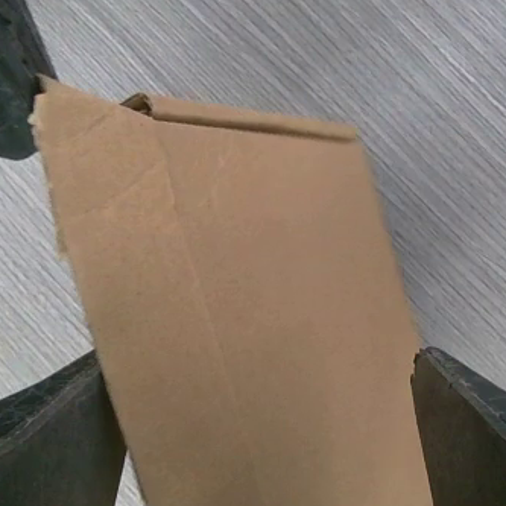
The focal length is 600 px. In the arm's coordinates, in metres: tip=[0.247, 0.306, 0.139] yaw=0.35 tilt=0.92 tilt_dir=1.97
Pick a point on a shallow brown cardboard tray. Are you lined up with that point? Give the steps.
Shallow brown cardboard tray: pixel (224, 236)
Spot straight below the gripper: (275, 355)
Gap right in the picture ~ -0.013 m
Gap up in the picture ~ 0.030 m
Picture right, in the arm's axes = (cos(yaw), sin(yaw)) = (cos(0.35), sin(0.35)) = (0.939, 0.343)
Picture up, in the arm's axes = (-sin(yaw), cos(yaw)) = (-0.343, 0.939)
Move = gap right * picture right + gap up * picture up = -0.013 * (0.939, 0.343) + 0.030 * (-0.343, 0.939) = (-0.022, 0.024) m
Target = tip + move = (0.247, 0.306) + (-0.022, 0.024) = (0.225, 0.330) m
Length of the move = sqrt((-0.022)**2 + 0.024**2) = 0.033 m
Lined up (within 0.02 m)? 0.033 >= 0.02, so no
